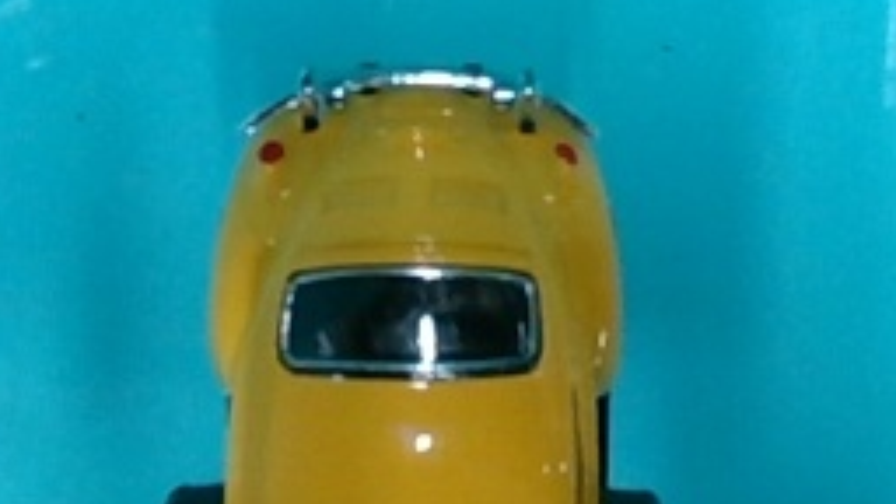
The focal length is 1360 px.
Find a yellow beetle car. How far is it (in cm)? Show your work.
Position in the image: (411, 320)
Edge pixels: (229, 474), (600, 474)
Size in the image = 600 - 229 = 371 px
True size ≈ 3.8 cm
Depth = focal length * true size / size in the image = 1360 * 3.8 / 371 = 13.9 cm
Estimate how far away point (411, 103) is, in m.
0.151
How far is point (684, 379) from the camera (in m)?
0.224
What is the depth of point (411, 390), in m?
0.133
